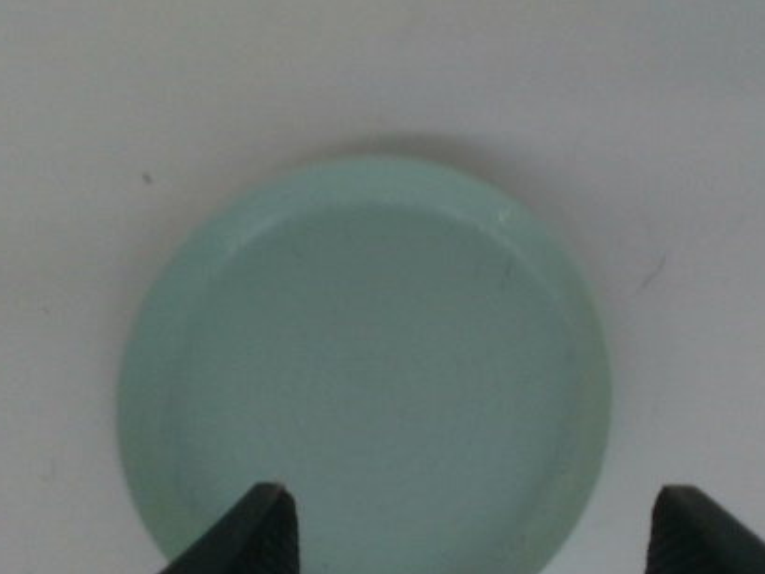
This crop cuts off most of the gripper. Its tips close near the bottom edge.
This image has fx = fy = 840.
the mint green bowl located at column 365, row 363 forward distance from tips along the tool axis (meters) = 0.201
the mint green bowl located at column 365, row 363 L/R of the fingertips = left
